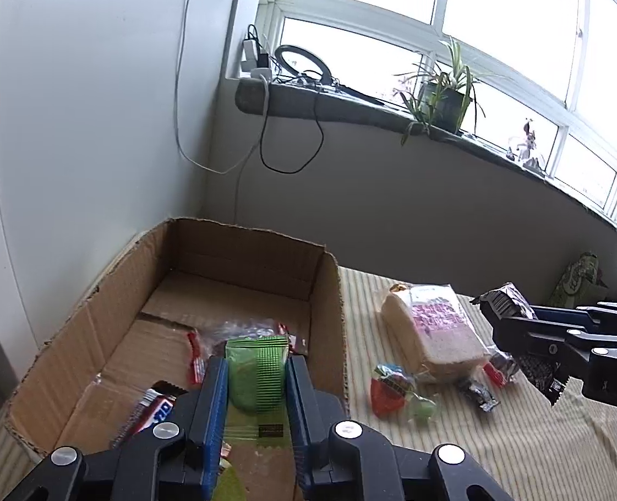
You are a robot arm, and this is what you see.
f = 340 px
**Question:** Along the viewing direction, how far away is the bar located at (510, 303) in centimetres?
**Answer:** From the lens, the bar located at (510, 303) is about 16 centimeters away.

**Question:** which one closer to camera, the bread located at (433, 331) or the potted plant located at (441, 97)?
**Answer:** Between the bread located at (433, 331) and the potted plant located at (441, 97), the one more in the foreground is the bread.

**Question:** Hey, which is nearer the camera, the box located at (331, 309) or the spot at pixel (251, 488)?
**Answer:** Of the box located at (331, 309) and the spot at pixel (251, 488), the shallower in depth is the spot at pixel (251, 488).

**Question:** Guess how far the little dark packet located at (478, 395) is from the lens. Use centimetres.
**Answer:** In this image, the depth of the little dark packet located at (478, 395) is roughly 28 centimeters.

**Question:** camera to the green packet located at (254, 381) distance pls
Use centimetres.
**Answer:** Along the camera's viewing axis, the green packet located at (254, 381) is 11 centimeters out.

